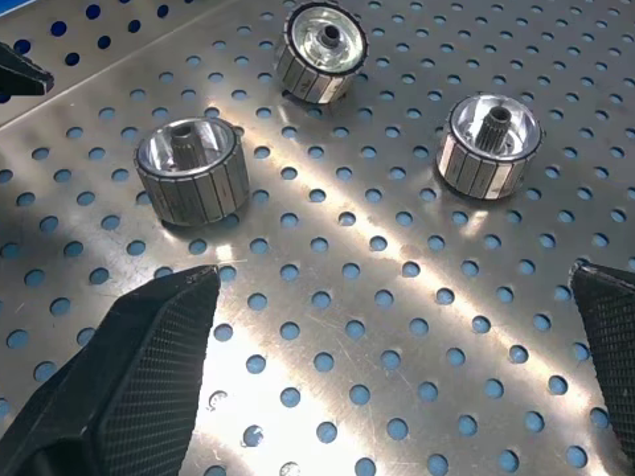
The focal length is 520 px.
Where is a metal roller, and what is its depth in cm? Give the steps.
Location: (191, 161)
Endpoints: (179, 120), (205, 223)
Size in pixels = sqrt((205 - 179)**2 + (223 - 120)**2) = 106 px
Real size ~ 4.0 cm
Distance from the camera = focal length * real size / size in pixels = 520 * 4.0 / 106 = 19.6 cm
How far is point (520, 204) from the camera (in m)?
0.219
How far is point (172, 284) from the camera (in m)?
0.086
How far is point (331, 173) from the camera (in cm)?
21.8
